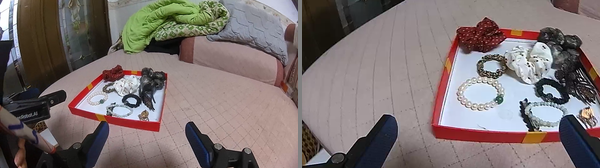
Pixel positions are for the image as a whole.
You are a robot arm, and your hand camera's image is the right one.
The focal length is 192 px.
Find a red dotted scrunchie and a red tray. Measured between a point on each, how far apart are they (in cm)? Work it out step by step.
Red dotted scrunchie: at (480, 38), depth ≈ 35.7 cm
Red tray: at (524, 136), depth ≈ 21.1 cm
Gap in the image plane ≈ 14.1 cm
Depth gap = 35.7 - 21.1 = 14.6 cm
Straight-line distance = √(gap in the image plane² + depth gap²) = √(14.1² + 14.6²) = 20.3 cm
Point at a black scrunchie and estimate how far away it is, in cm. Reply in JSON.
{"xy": [552, 90], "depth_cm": 29.7}
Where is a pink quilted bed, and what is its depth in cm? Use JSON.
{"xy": [380, 70], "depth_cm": 33.7}
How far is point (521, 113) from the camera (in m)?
0.260
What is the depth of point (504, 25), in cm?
50.7
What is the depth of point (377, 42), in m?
0.424
